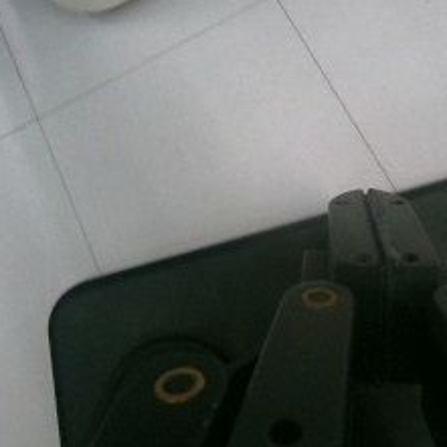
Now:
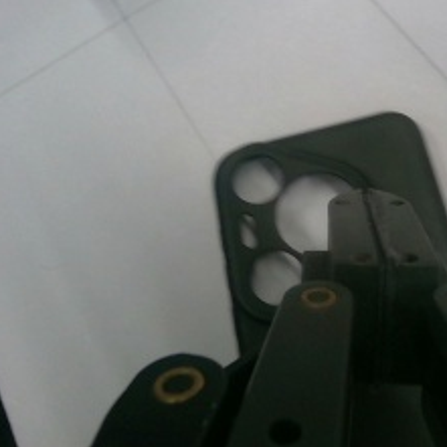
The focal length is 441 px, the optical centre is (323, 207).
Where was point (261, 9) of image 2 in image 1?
[215, 131]
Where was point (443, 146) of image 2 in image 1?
hidden
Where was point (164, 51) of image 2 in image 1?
[83, 176]
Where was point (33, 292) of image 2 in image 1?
out of view
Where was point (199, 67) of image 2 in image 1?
[125, 208]
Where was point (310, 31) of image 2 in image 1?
[276, 174]
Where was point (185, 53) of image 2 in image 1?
[109, 183]
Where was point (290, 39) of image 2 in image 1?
[248, 183]
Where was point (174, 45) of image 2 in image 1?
[97, 169]
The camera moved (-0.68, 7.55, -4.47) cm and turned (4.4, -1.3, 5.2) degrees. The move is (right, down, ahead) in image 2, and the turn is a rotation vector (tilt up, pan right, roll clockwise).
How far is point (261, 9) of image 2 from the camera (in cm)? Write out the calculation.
Same point in image 1: (215, 131)
Lens distortion: small
With the camera's turn undone = (215, 131) rotated by (-4.4, 1.3, -5.2) degrees = (222, 175)
Shift in y = 175 - 9 = 166 px
Pixels from centre = 175 - 207 = -32 px
Depth = (focal length * move down - pixels from centre * move ahead) / shift = (441 * 7.55 - (-32) * (-4.47)) / 166 = (3329.55 - 143.04) / 166 = 3186.51 / 166 = 19.2 cm
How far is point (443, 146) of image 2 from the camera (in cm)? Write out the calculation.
Same point in image 1: hidden, so can't triangulate
Estimated depth ≈ 16.3 cm
